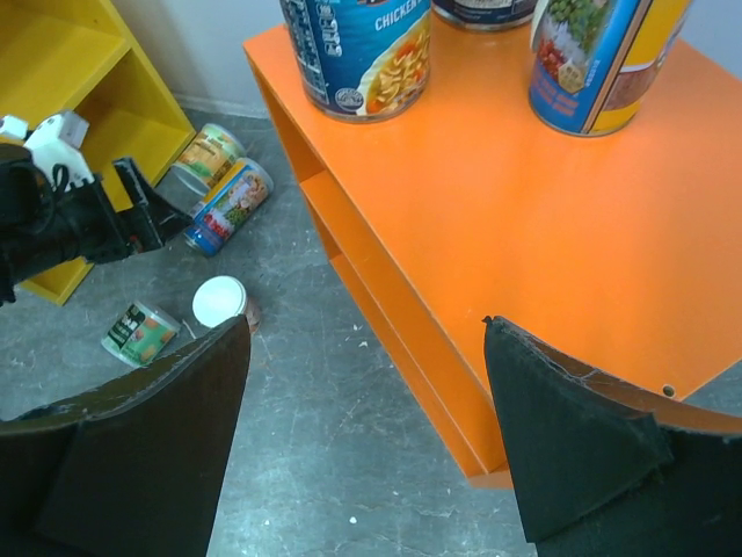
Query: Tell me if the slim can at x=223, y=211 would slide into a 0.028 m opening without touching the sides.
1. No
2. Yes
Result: 1.
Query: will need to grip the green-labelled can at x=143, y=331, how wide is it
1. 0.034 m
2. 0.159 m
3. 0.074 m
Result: 3.
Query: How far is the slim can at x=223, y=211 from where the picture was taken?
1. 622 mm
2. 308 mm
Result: 1.
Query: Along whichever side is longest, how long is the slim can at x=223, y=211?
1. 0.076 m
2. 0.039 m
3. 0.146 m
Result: 3.
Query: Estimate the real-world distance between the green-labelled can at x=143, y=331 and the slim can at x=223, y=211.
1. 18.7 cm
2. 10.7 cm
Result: 1.
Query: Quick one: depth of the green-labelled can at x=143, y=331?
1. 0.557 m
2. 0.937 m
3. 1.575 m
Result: 1.
